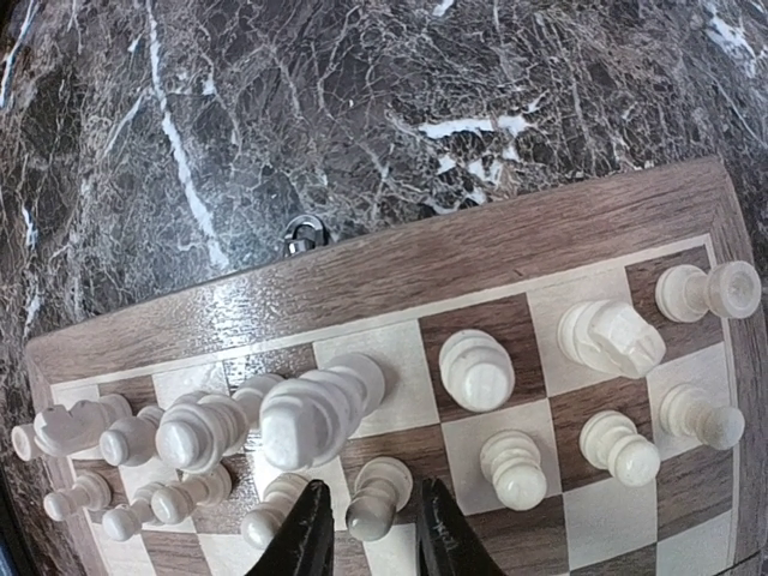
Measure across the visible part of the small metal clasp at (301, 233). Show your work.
Actual span ≈ 1.6 cm
Edges: (283, 239), (324, 226)
Span in pixels = √((324 − 283)² + (239 − 226)²) = 43 px
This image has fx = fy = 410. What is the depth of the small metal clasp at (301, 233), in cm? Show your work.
Distance from the camera = focal length × actual span / span in pixels = 410 × 1.6 / 43 = 15.3 cm
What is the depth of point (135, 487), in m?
0.126
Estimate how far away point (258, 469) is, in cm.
11.7
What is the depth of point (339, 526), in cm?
11.1
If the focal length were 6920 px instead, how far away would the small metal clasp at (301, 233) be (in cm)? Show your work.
Distance from the camera = focal length × actual span / span in pixels = 6920 × 1.6 / 43 = 257.5 cm
